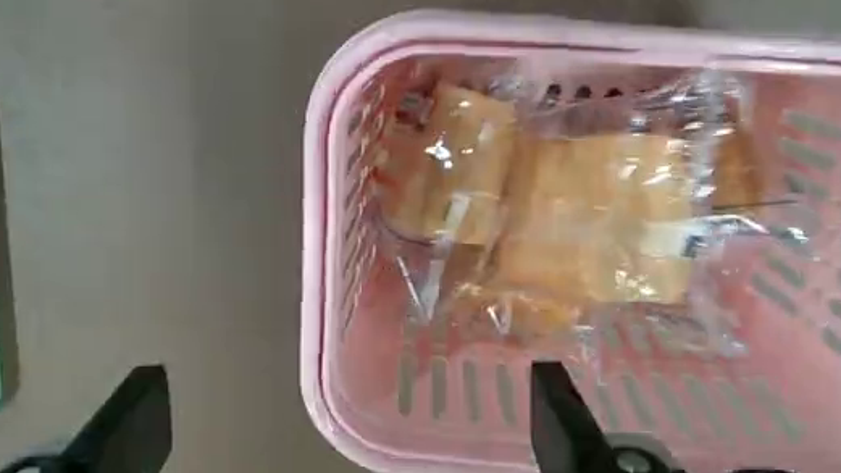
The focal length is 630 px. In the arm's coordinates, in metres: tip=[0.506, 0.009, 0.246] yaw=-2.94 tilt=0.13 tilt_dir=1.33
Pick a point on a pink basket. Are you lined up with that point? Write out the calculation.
Pink basket: pixel (836, 404)
Where the gripper would land: (390, 186)
Gap right in the picture ≈ 0.216 m
Gap up in the picture ≈ -0.101 m
Picture right, in the arm's axes = (cos(yaw), sin(yaw)) = (cos(-2.94), sin(-2.94)) = (-0.980, -0.200)
Picture up, in the arm's axes = (-sin(yaw), cos(yaw)) = (0.200, -0.980)
Move = gap right * picture right + gap up * picture up = 0.216 * (-0.980, -0.200) + (-0.101) * (0.200, -0.980) = (-0.232, 0.056) m
Goal = tip + move = (0.506, 0.009) + (-0.232, 0.056) = (0.274, 0.065) m
Distance to move = sqrt((-0.232)^2 + 0.056^2) = 0.239 m
Lined up (within 0.02 m)? 0.239 >= 0.02, so no
